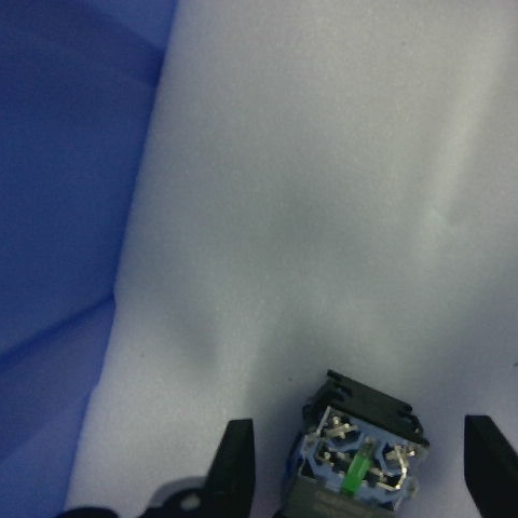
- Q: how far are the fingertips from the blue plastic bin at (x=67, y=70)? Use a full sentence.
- The blue plastic bin at (x=67, y=70) is located 131 mm from the end effector's fingertips.
